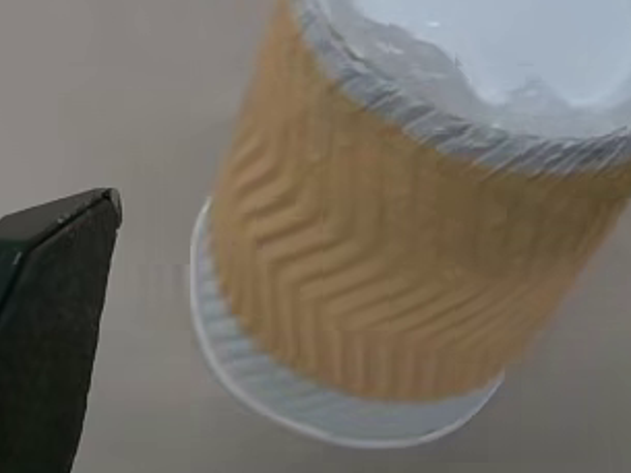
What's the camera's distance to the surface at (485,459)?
The camera is 6 in from the surface at (485,459).
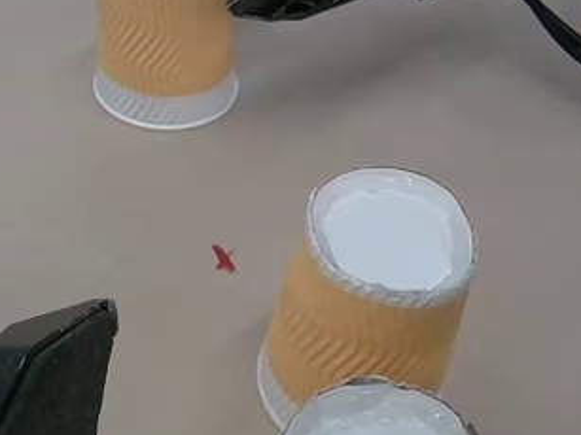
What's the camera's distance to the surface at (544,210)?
The camera is 14 in from the surface at (544,210).
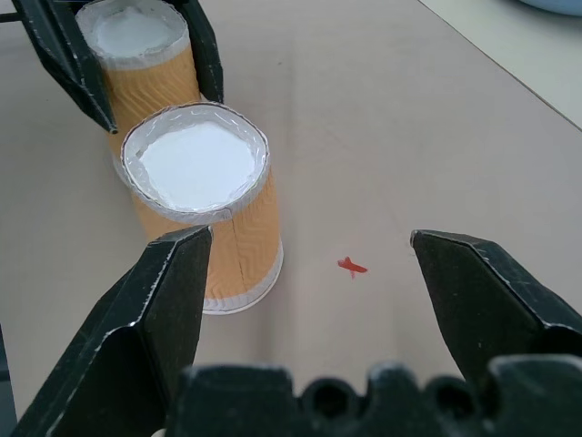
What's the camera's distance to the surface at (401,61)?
The camera is 13 in from the surface at (401,61).
